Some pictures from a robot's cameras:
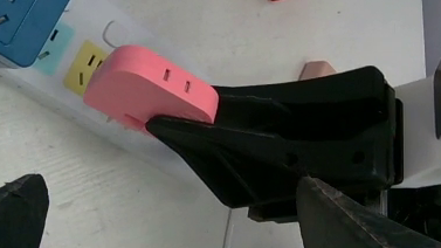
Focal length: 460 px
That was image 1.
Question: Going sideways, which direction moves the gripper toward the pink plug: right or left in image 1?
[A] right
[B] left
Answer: B

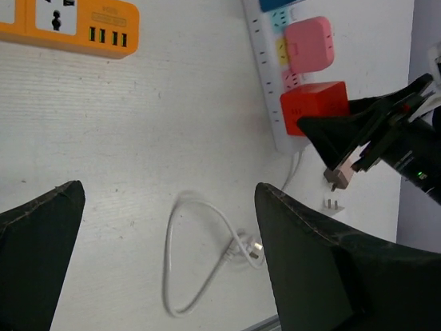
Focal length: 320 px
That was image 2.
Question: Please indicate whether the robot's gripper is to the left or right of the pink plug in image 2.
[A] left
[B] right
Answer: A

